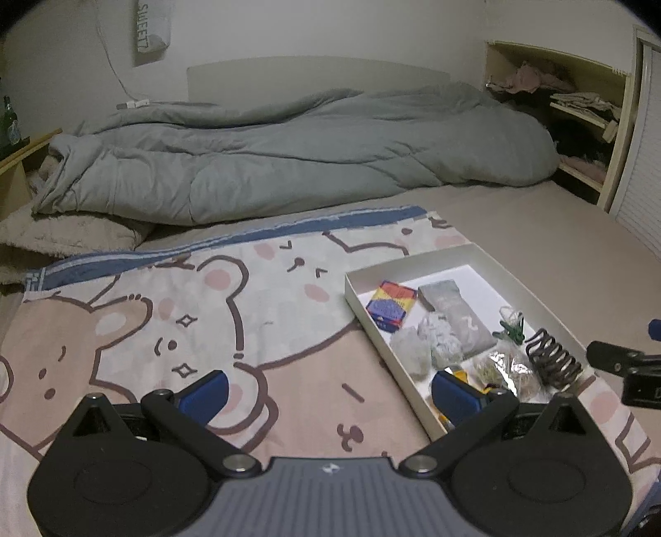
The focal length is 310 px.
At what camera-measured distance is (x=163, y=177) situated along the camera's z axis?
615 mm

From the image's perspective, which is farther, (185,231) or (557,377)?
(185,231)

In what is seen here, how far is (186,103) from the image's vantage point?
0.861 m

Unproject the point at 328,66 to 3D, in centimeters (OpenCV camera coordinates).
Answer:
(-0.4, -95.0, 98.7)

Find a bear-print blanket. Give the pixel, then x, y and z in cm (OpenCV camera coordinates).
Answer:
(174,331), at (-24.8, 4.9, 44.5)

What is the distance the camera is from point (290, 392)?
371 mm

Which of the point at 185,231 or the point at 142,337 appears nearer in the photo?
the point at 142,337

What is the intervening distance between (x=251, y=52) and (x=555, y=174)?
137.9cm

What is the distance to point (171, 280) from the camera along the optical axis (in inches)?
20.18

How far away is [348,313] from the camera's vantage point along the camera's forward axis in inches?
19.00

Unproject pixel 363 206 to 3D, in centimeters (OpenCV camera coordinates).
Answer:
(8.9, -24.6, 77.5)

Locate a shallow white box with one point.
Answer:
(413, 262)

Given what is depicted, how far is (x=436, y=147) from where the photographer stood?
32.66 inches

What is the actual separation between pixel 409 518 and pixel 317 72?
53.10 inches

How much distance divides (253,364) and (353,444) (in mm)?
172

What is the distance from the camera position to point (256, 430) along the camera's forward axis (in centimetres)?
32.9

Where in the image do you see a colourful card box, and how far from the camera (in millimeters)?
(390, 305), 465 millimeters

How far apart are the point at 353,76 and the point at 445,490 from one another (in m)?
1.392

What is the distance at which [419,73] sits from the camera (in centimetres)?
109.7

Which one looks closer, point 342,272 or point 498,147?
point 342,272

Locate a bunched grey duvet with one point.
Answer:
[289, 165]
